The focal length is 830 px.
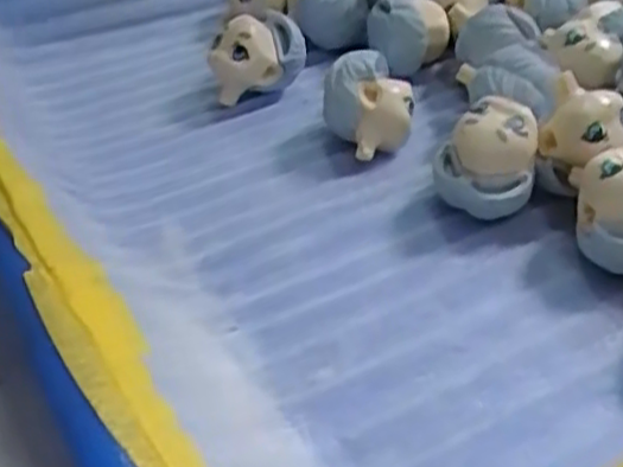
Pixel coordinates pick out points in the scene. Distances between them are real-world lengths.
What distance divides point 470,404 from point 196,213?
0.083 m

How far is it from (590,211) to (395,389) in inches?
2.48

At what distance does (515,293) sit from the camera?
19.0cm

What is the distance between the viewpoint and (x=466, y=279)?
0.641ft

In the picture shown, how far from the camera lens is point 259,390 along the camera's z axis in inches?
6.65

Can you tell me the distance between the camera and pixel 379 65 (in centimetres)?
22.4

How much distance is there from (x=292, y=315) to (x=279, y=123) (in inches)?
2.99

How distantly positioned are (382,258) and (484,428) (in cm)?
5.0

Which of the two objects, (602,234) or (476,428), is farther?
(602,234)

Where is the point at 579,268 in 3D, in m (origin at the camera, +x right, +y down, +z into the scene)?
(0.063, 0.008, 0.195)

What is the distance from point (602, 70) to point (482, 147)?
1.90 inches

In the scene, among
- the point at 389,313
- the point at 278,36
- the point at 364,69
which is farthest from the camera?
the point at 278,36

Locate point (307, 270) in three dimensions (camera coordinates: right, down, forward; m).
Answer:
(-0.001, 0.009, 0.194)

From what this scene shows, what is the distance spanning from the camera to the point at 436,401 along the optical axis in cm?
16.9

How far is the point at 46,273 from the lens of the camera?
158 mm

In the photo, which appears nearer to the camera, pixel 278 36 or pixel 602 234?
pixel 602 234

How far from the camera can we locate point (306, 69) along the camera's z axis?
0.251 meters

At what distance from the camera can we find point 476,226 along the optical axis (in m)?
0.208

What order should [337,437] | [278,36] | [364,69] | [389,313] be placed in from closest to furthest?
[337,437], [389,313], [364,69], [278,36]

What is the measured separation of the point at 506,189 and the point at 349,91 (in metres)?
0.050

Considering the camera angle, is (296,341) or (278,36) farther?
(278,36)

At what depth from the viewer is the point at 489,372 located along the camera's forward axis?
174 millimetres

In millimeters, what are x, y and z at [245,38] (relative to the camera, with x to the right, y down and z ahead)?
(-19, -55, 235)
